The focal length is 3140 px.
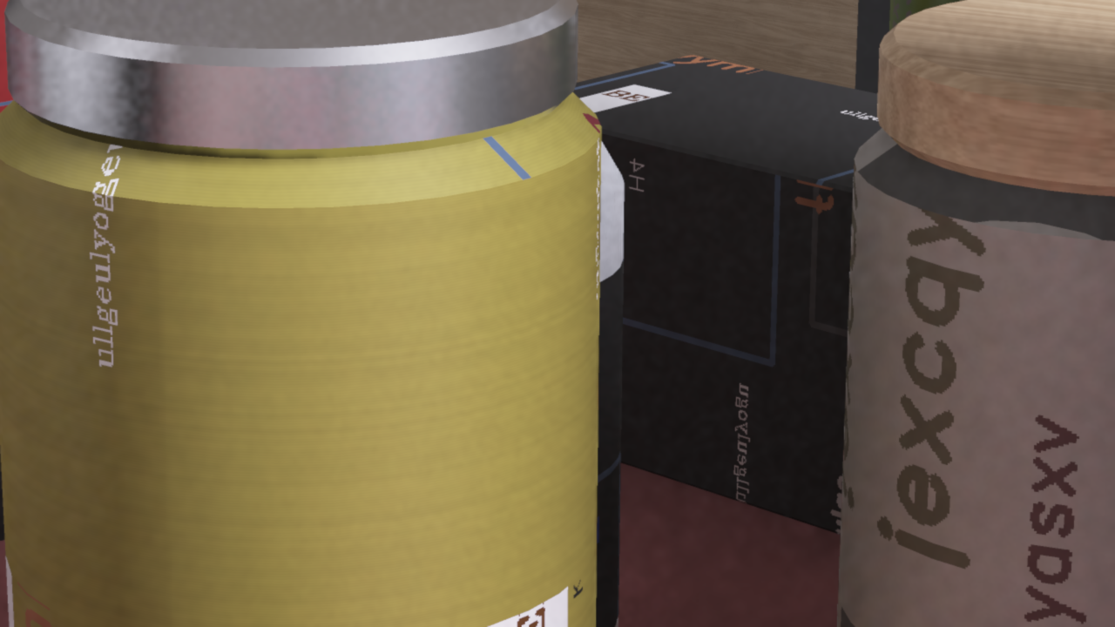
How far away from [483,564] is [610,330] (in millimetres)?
119

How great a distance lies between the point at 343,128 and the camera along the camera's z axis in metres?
0.412

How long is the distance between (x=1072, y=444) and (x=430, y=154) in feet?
0.342

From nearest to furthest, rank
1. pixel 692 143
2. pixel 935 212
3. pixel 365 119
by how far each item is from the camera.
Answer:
pixel 365 119 → pixel 935 212 → pixel 692 143

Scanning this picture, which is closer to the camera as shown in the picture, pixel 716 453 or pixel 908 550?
pixel 908 550

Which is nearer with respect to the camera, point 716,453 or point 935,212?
point 935,212

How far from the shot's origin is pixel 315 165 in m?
0.414

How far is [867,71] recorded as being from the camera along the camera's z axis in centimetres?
304.7

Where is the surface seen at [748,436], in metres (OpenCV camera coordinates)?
(0.041, 0.026, 0.667)

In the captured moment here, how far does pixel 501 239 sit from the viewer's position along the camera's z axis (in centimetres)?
42.4

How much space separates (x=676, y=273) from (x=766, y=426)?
0.125 ft

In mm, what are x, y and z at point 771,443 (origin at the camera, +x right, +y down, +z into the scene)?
(45, 27, 663)

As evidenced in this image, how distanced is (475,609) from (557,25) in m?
0.082

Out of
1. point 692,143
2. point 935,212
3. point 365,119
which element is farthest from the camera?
point 692,143

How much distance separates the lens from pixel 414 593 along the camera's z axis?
431 millimetres

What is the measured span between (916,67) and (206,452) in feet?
0.392

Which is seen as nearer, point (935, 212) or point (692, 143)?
point (935, 212)

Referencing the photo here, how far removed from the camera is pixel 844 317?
0.641 m

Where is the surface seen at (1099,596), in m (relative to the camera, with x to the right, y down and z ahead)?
(0.079, 0.041, 0.457)

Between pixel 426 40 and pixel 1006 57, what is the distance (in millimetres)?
95

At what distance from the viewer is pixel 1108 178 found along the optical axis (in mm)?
442

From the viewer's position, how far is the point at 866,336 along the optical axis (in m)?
0.476

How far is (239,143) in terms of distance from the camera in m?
0.412
